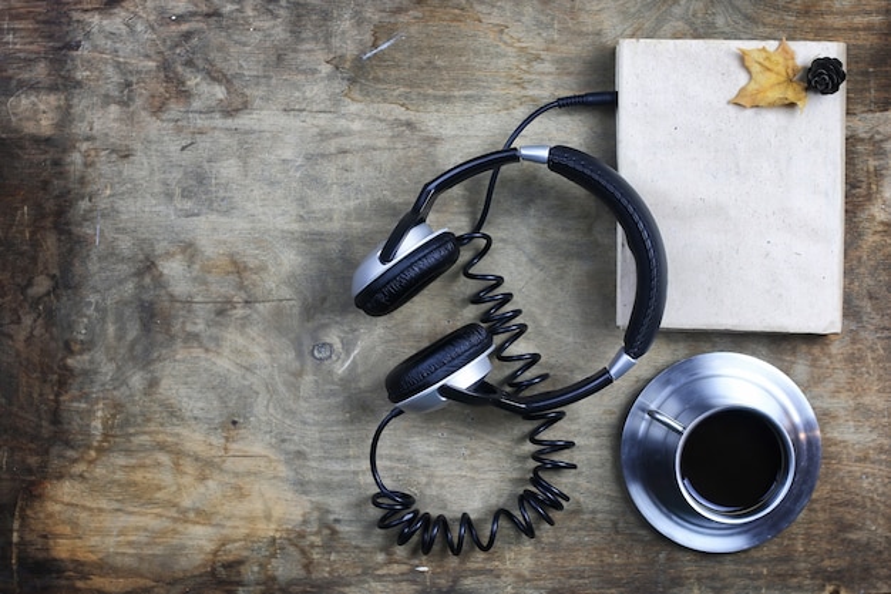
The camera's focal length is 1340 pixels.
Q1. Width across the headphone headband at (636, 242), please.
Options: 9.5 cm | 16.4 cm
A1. 16.4 cm

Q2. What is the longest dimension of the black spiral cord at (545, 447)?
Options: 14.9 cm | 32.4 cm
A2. 32.4 cm

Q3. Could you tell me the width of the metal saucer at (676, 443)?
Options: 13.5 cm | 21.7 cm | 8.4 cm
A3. 13.5 cm

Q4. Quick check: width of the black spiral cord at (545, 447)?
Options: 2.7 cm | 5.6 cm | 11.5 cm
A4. 11.5 cm

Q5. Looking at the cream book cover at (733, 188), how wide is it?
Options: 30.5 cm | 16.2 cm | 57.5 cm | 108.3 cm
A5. 16.2 cm

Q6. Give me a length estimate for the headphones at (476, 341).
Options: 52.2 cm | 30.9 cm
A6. 30.9 cm

